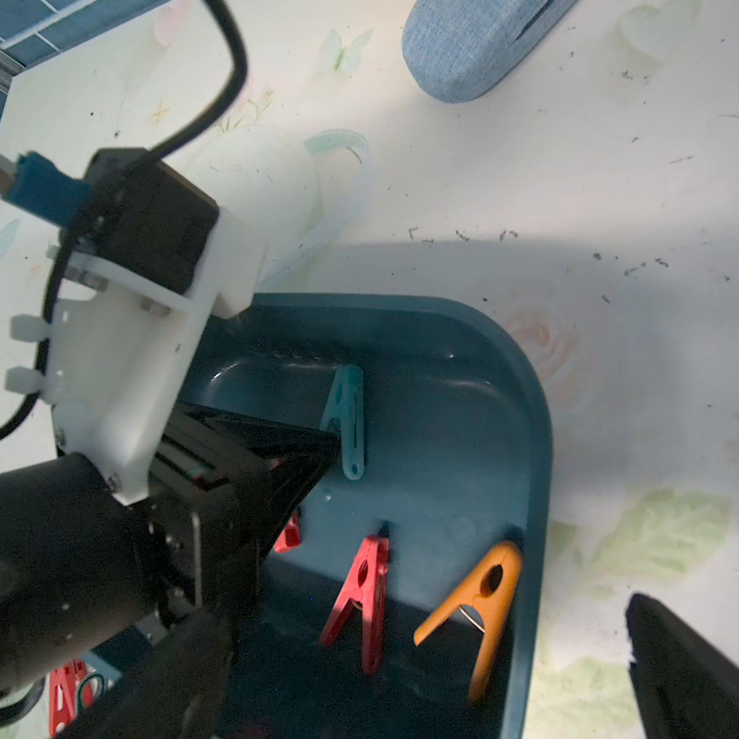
- Identify whether the light blue clothespin seen at (348, 423) is left or right of the gripper in the image.
- left
- Along the approach axis only, how far from the fingertips to the orange clothespin seen at (483, 588)? A rough figure will do.
- 6 cm
- What's the distance to the light blue clothespin seen at (348, 423) from the camera position? A rough figure will do.
- 22 cm
- Does the end effector have to travel left to line up with the orange clothespin seen at (483, 588)? (yes/no)
- no
- How far the fingers are from the red clothespin seen at (364, 595)? A rough figure will do.
- 11 cm
